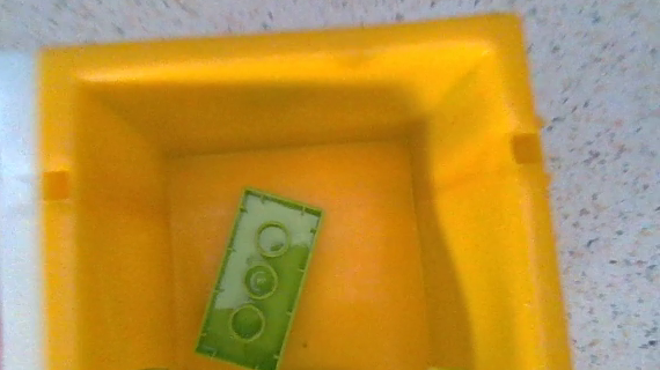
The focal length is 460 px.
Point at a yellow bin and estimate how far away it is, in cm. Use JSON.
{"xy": [398, 128], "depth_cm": 16.6}
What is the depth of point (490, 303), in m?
0.122
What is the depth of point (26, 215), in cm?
10.6
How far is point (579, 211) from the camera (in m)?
0.184
